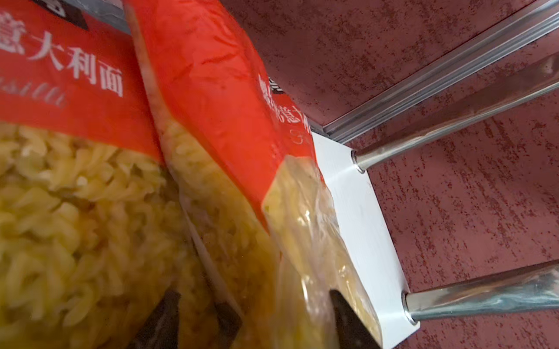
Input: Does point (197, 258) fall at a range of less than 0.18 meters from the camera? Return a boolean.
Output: true
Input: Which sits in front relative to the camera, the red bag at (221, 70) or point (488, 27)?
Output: the red bag at (221, 70)
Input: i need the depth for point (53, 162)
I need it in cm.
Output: about 7.8 centimeters
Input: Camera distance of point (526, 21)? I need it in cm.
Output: about 40.5 centimeters
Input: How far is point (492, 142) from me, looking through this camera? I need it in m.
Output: about 0.430 meters
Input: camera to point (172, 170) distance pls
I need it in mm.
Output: about 108 millimeters
